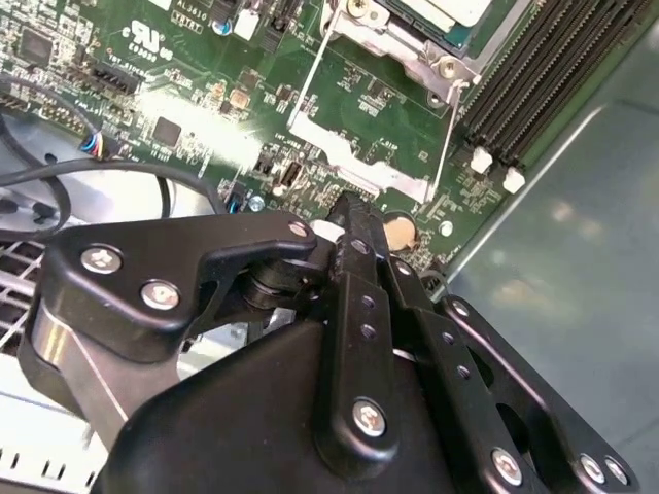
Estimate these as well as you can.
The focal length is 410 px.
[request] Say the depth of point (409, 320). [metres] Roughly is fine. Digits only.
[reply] 0.10
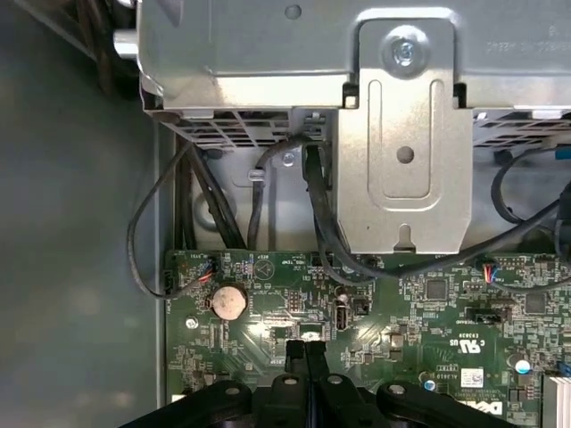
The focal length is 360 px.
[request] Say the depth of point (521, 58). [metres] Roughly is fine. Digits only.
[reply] 0.13
